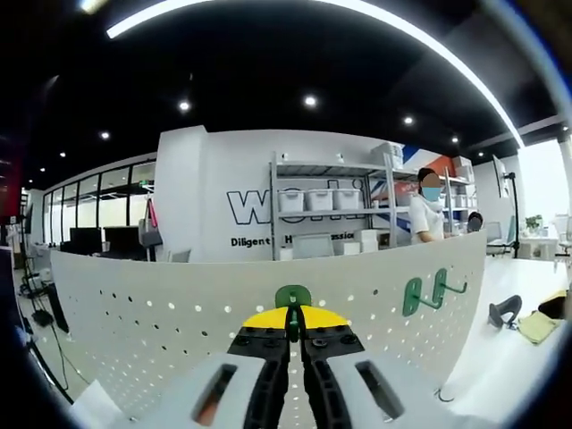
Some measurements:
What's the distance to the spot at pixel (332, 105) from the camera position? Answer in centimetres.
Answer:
243 cm
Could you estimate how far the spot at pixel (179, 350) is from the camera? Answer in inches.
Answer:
5 in
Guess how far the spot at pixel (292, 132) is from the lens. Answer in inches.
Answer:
105 in
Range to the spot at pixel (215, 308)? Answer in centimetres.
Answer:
13 cm
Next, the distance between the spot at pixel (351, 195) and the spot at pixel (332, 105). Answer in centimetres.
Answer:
146 cm
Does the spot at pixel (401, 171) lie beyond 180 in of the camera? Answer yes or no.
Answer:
no
